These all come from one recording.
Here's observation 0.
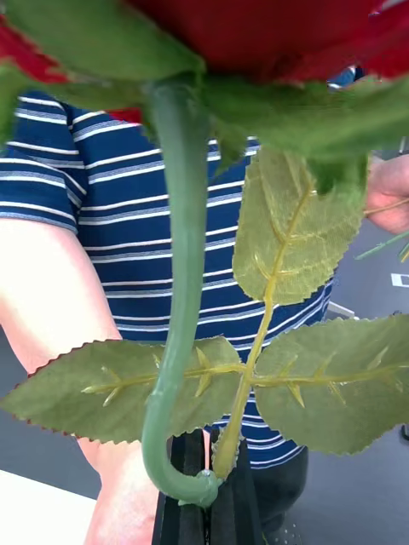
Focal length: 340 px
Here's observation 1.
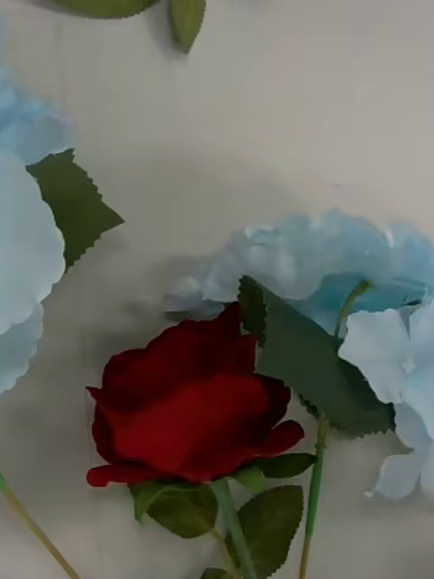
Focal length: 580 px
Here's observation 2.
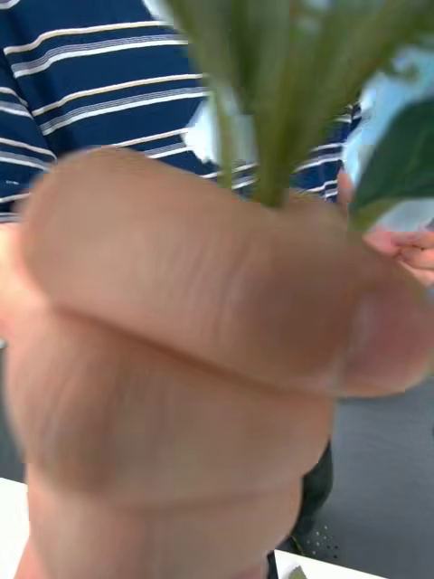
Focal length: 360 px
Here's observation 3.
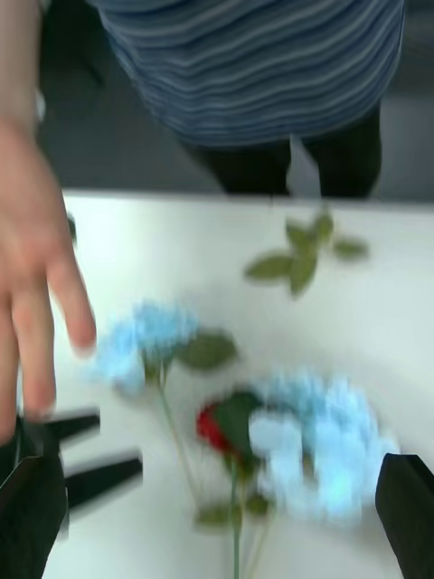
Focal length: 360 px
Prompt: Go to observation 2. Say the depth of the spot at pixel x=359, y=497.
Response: 112.8 cm

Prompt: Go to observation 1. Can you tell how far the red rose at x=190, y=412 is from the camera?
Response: 20.9 cm

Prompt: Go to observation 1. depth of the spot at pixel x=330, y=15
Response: 36.2 cm

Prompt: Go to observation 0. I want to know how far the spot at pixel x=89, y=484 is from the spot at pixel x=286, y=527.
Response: 67.5 cm

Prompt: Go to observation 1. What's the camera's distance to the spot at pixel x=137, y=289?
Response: 27.6 cm

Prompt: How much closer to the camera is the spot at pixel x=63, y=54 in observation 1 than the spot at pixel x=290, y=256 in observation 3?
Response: 21.1 cm

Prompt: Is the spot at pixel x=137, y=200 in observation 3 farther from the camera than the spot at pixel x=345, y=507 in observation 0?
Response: No

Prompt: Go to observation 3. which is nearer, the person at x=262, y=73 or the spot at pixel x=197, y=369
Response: The person at x=262, y=73

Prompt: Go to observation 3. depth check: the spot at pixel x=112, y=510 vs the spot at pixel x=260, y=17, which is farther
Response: The spot at pixel x=112, y=510

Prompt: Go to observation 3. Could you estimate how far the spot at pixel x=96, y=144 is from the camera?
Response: 184.3 cm

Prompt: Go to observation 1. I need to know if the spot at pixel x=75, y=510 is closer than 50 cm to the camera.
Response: Yes

